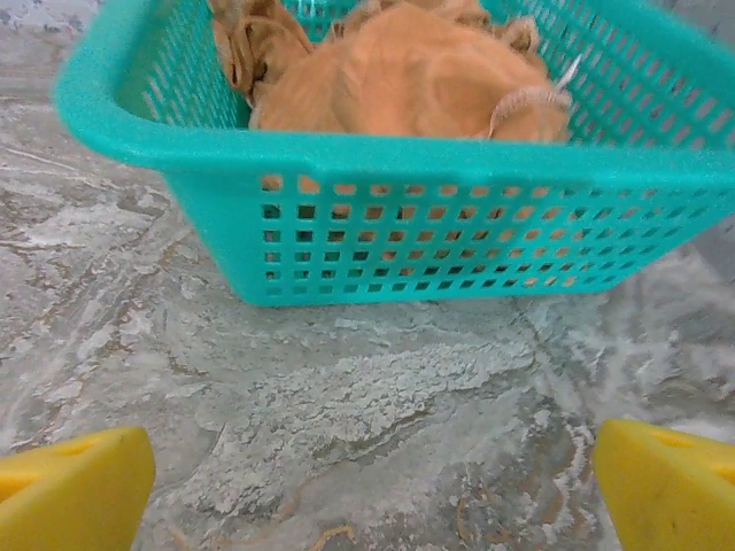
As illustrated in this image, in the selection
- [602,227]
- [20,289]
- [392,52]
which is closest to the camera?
[602,227]

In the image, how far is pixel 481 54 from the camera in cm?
20.6

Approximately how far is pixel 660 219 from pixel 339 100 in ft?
0.48

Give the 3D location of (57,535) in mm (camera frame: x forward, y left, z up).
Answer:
(68, 48, -40)

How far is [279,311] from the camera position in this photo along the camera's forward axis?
202 millimetres

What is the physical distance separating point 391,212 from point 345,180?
1.54 inches

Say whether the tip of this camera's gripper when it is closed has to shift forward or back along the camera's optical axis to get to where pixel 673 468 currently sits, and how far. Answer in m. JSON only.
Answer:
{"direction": "back", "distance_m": 0.022}

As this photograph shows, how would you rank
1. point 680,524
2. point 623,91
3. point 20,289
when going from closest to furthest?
point 680,524 → point 20,289 → point 623,91

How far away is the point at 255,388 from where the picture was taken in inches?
6.90

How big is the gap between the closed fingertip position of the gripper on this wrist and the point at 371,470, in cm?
7.5

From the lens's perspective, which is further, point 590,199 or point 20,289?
point 20,289

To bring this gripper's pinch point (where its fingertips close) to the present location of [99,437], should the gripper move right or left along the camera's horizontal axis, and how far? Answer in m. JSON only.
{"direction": "left", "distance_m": 0.053}

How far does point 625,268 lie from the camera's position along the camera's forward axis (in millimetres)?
208

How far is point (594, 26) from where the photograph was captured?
26.6cm

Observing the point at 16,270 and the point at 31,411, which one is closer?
the point at 31,411

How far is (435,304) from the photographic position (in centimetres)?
21.8

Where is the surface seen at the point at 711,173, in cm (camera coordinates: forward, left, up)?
(12.2, -9.4, 2.8)

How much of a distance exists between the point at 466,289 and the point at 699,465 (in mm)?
138

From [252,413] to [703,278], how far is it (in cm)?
26.1

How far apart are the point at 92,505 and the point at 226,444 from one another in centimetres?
8.6

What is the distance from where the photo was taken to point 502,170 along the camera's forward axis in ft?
0.36

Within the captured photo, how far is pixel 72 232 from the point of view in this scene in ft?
0.71

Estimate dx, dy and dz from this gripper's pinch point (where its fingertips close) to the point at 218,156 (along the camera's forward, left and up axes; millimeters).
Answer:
(3, 33, 61)

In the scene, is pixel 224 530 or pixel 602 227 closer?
pixel 224 530

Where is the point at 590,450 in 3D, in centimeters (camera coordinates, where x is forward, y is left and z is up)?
(17.6, -8.8, -6.9)

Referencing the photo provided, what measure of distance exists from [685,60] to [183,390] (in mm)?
269

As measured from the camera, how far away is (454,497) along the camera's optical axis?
158 millimetres
